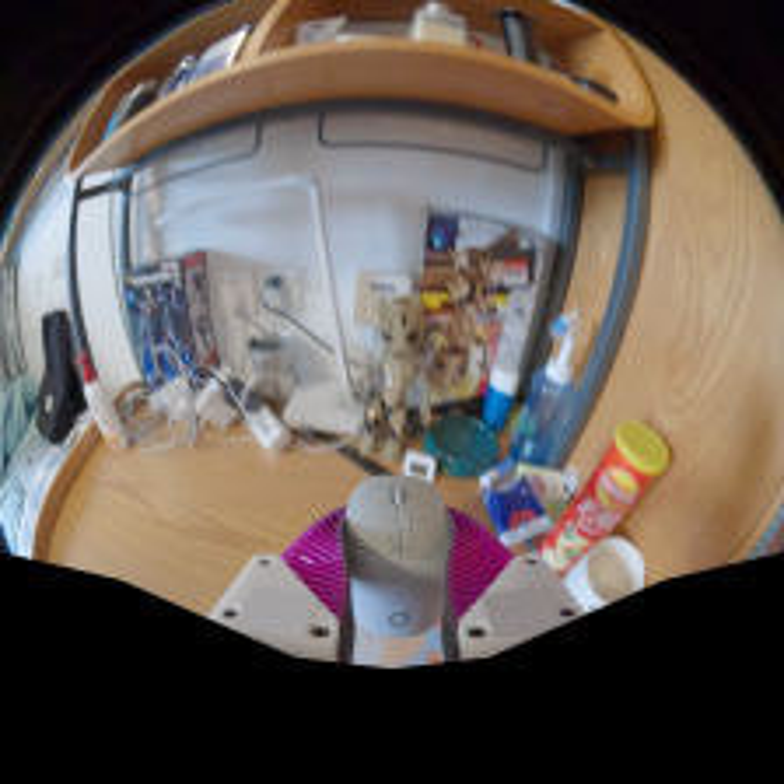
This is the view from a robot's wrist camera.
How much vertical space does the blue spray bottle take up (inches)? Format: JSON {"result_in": 10}
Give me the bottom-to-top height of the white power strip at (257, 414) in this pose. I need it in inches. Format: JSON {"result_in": 4}
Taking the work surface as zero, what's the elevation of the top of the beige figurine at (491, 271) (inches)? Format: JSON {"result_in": 12}
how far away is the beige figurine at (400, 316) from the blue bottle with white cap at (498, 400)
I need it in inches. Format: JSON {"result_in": 8}
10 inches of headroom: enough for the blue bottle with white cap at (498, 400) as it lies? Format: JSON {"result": true}
